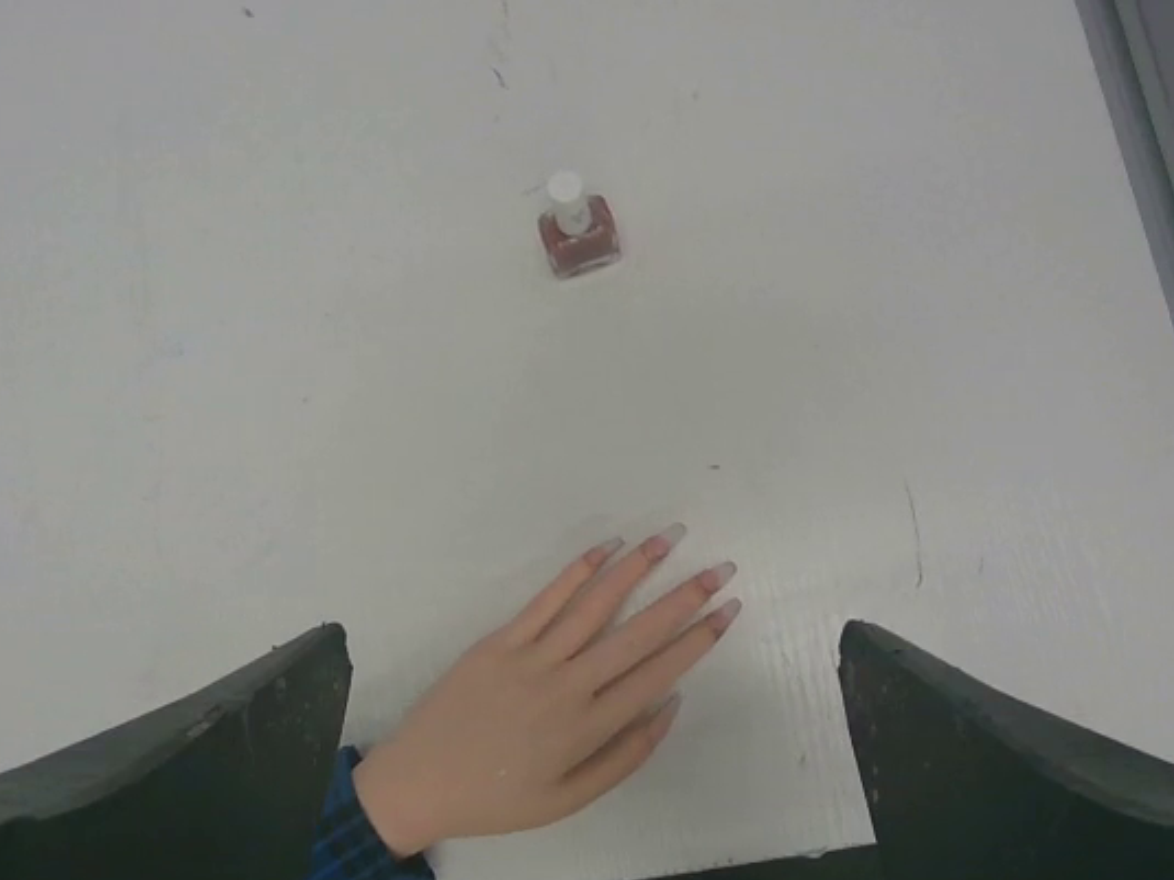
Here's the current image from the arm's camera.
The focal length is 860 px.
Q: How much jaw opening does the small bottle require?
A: 33 millimetres
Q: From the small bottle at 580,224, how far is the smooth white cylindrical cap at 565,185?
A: 21 millimetres
